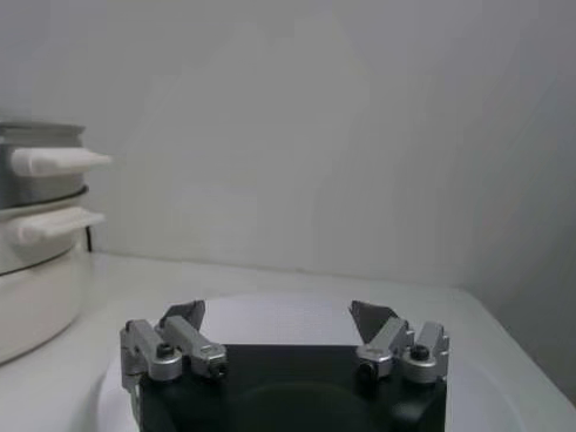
**i need the depth for pixel (x=413, y=168)
Roughly is fine.**
22 in

**Estimate, in the real 3D scene, the distance from pixel (x=130, y=223) to pixel (x=506, y=81). Roughly is fine.**
24 in

**quick check: pixel (x=130, y=223) or pixel (x=506, y=81) closer to cam?**
Pixel (x=506, y=81)

**Estimate depth: pixel (x=353, y=139). Roughly is fine.**
23 in

**Is distance camera to pixel (x=93, y=393) smaller than 30 in? Reply YES or NO.**
YES

